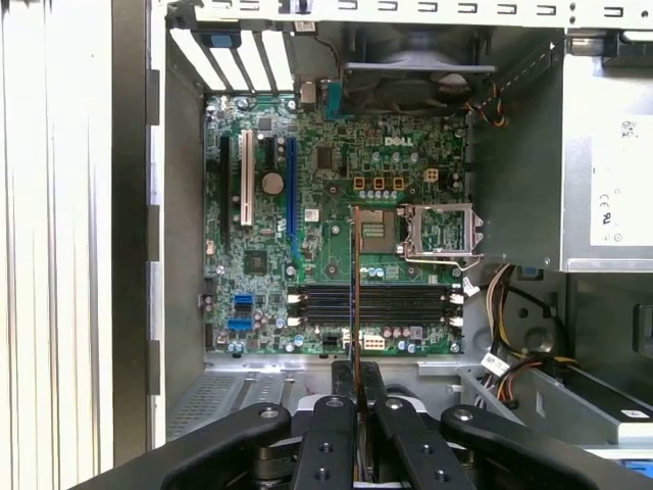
the surface at <147, 356> ↔ the surface at <407, 443> distance: 18.3 centimetres.
the surface at <265, 373> depth from viewpoint: 38.5 centimetres.
depth of the surface at <359, 169>: 37.8 centimetres.
less depth (the surface at <147, 356> vs the surface at <56, 26>): The surface at <147, 356>.
the surface at <167, 470> camera distance: 8.3 centimetres.
farther from lens, the surface at <371, 325> or the surface at <407, 443>: The surface at <371, 325>.
